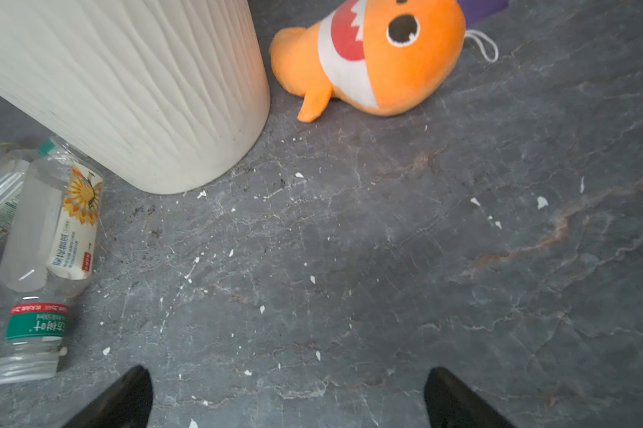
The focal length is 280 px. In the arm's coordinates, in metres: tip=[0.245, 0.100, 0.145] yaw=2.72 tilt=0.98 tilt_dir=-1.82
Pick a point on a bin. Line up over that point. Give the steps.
Bin: pixel (124, 76)
Where the gripper would land: (330, 377)
Error right in the picture ≈ -0.114 m
Error up in the picture ≈ 0.173 m
Picture right, in the arm's axes = (cos(yaw), sin(yaw)) = (cos(2.72), sin(2.72)) = (-0.912, 0.409)
Picture up, in the arm's axes = (-sin(yaw), cos(yaw)) = (-0.409, -0.912)
Move = error right · picture right + error up · picture up = -0.114 · (-0.912, 0.409) + 0.173 · (-0.409, -0.912) = (0.033, -0.204) m
Goal = tip + move = (0.245, 0.100) + (0.033, -0.204) = (0.278, -0.104) m
Distance to move = √(0.033² + (-0.204)²) = 0.207 m
Lined up before moving (within 0.02 m)? 0.207 ≥ 0.02, so no
